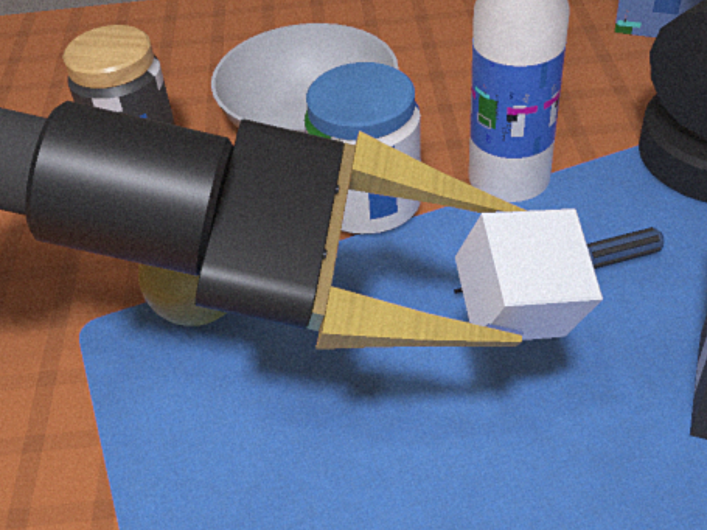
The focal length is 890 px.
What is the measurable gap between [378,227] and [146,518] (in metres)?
0.248

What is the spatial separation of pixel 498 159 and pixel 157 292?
0.250 meters

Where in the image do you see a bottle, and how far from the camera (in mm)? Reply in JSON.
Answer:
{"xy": [518, 48], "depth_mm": 555}

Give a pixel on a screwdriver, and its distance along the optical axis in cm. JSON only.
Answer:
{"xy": [622, 247], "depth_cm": 58.4}

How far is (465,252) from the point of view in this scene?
42.1 cm

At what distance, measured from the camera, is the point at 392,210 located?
614mm

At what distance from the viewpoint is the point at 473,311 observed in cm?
41.6

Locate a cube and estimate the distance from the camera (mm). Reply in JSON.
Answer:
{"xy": [529, 272], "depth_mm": 387}

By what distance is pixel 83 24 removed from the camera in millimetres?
871

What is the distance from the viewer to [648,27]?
0.780 metres

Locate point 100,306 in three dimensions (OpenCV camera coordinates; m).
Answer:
(-0.172, 0.028, 0.604)

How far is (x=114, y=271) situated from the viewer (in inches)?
24.68

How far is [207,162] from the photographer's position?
372 mm

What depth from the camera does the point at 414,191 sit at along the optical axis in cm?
42.0

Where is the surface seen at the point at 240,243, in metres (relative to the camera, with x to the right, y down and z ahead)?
(-0.048, -0.009, 0.378)

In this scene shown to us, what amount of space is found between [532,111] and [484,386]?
186 millimetres
